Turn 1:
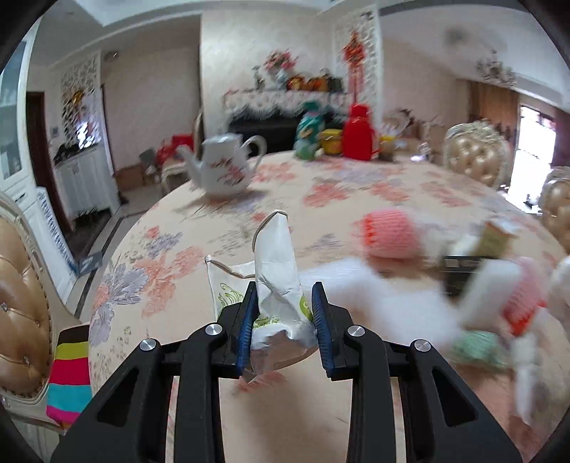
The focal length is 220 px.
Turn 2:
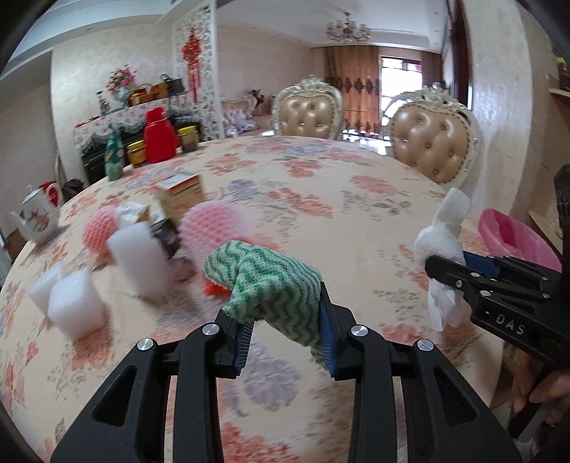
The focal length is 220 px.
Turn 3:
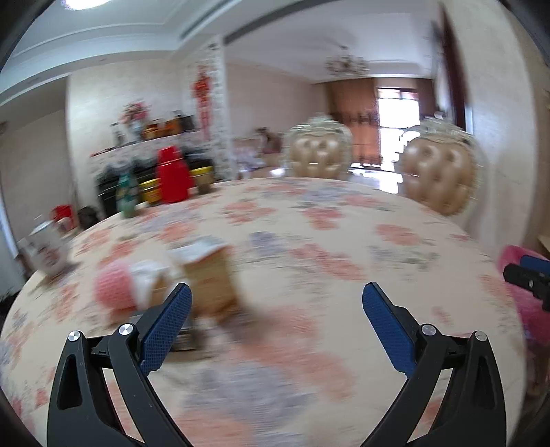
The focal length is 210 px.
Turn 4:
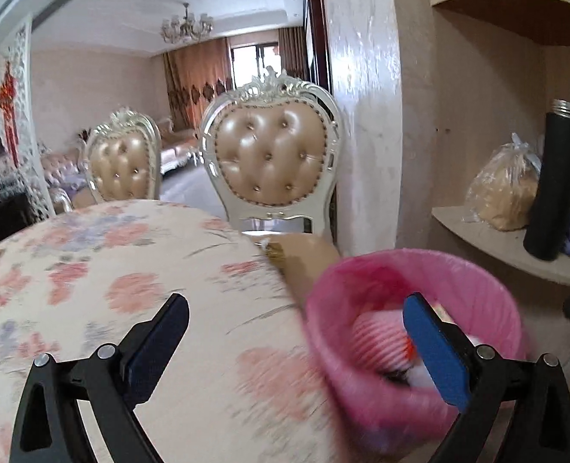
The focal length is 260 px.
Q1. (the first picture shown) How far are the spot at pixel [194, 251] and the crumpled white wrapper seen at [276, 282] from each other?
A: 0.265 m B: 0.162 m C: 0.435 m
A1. A

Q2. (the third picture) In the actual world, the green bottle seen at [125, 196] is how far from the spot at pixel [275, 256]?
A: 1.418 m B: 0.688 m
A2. B

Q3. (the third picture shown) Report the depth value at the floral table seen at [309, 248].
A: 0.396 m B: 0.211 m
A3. A

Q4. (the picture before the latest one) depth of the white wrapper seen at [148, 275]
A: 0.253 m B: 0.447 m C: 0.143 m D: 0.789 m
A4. A

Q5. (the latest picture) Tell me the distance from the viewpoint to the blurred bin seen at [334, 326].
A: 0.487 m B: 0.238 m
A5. B

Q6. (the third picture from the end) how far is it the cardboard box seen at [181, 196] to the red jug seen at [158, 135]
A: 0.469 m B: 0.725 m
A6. B

